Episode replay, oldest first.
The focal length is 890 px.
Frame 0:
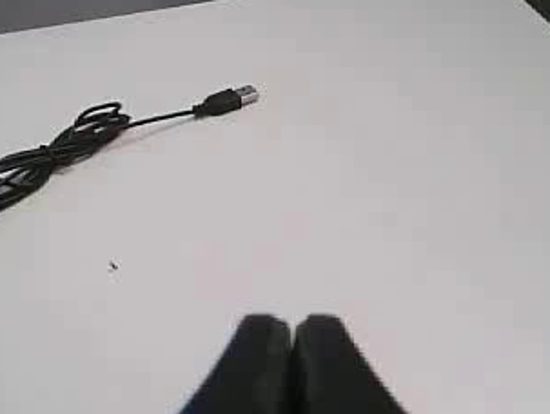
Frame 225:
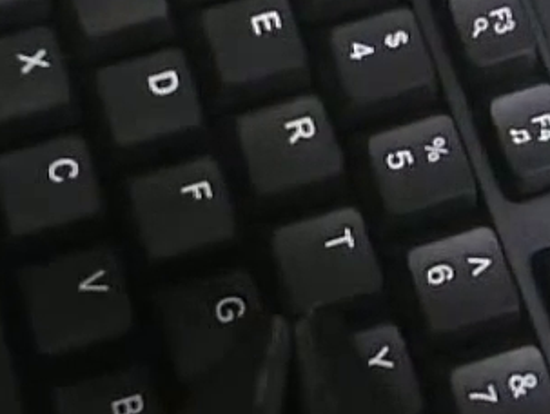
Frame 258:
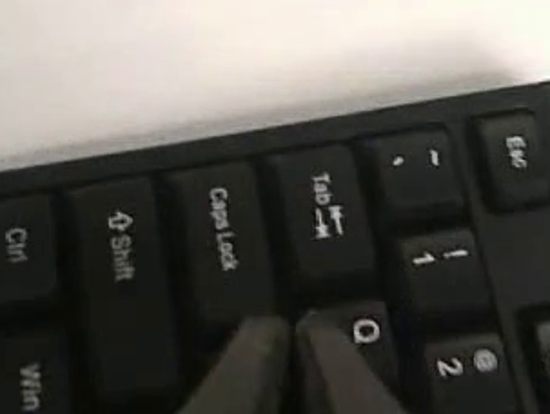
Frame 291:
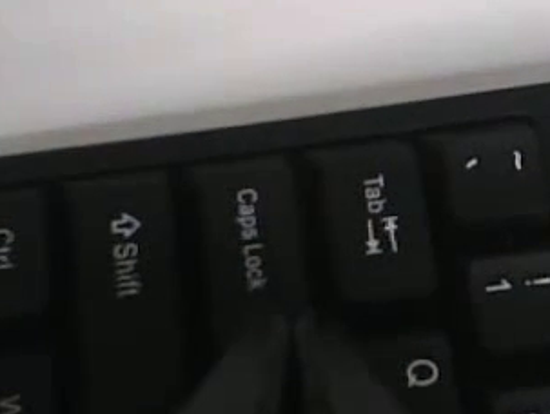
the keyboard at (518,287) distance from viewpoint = 5 inches
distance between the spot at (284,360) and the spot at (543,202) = 2 inches
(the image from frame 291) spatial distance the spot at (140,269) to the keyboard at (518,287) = 2 inches
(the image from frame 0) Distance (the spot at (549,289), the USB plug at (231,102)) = 9 inches
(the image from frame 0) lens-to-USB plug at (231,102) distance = 20 inches
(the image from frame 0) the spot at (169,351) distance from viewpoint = 14 inches
